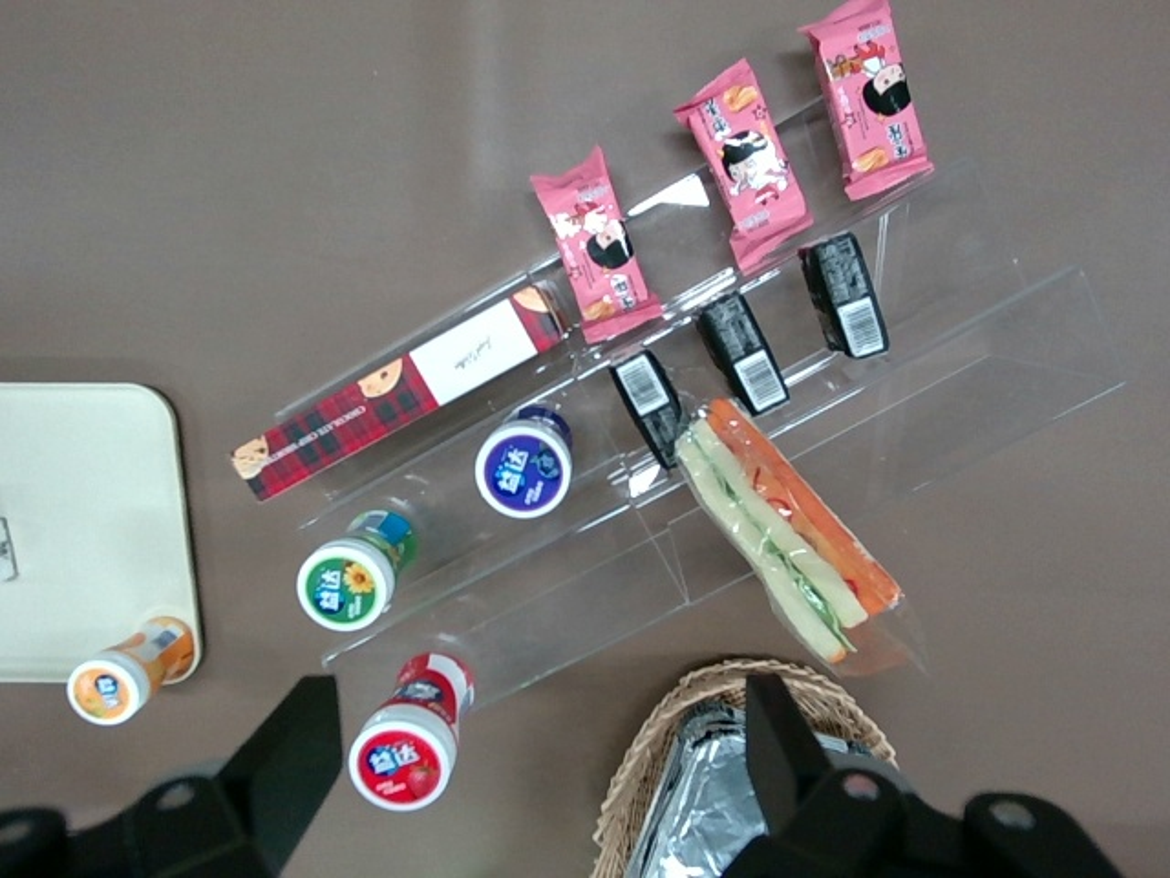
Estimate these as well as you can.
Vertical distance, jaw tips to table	0.422 m
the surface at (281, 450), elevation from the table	0.110 m
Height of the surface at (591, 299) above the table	0.064 m
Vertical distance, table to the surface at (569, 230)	0.064 m
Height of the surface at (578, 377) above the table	0.020 m
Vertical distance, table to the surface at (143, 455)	0.000 m
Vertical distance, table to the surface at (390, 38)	0.000 m
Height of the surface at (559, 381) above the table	0.018 m
